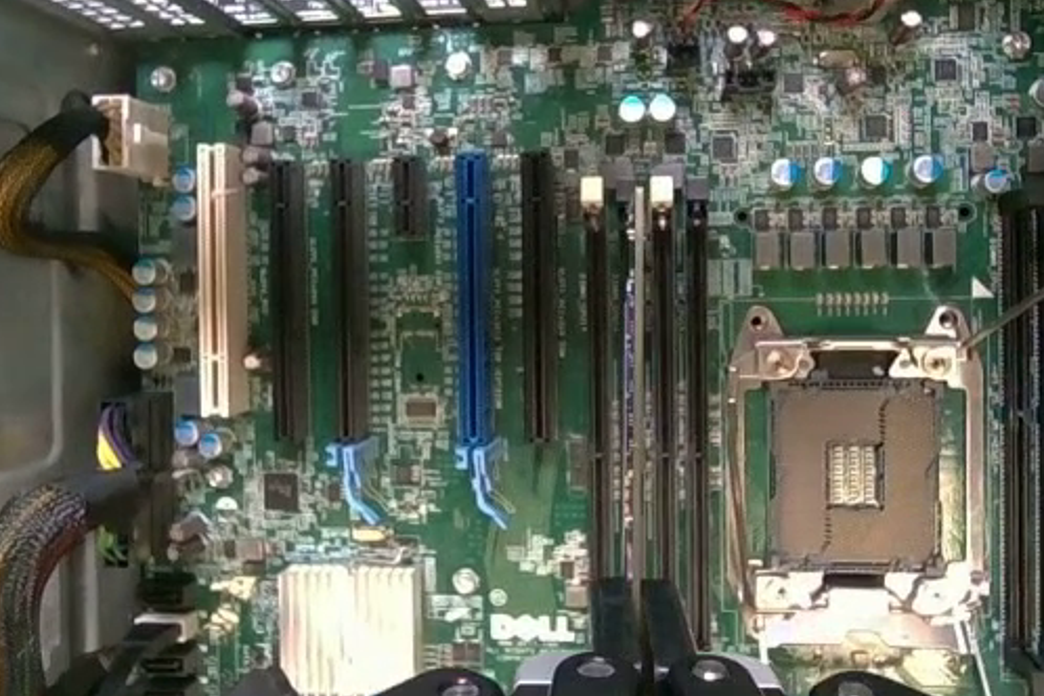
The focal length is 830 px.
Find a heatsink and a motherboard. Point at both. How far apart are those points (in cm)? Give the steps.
Heatsink: at (349, 617), depth ≈ 26.0 cm
Motherboard: at (520, 313), depth ≈ 26.4 cm
Gap in the image plane ≈ 11.1 cm
Depth gap = 26.4 − 26.0 = 0.4 cm
Total distance = √(gap in the image plane² + depth gap²) = √(11.1² + 0.4²) = 11.1 cm
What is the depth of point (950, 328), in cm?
25.0
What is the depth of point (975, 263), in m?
0.249
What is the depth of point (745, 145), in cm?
25.6
